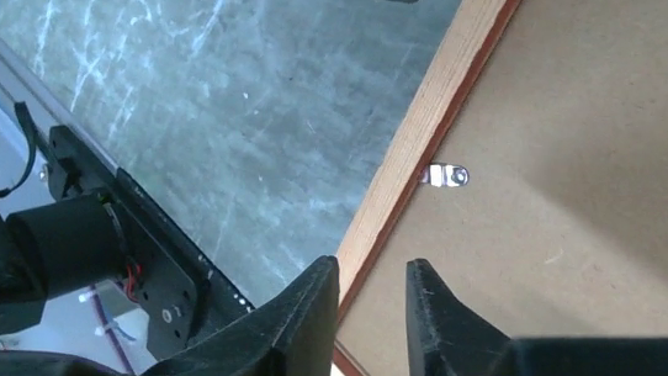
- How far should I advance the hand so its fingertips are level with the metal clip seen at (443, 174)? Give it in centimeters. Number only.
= 5.9
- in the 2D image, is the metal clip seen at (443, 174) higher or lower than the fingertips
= Higher
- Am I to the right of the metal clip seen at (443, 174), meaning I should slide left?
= No
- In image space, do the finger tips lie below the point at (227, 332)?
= No
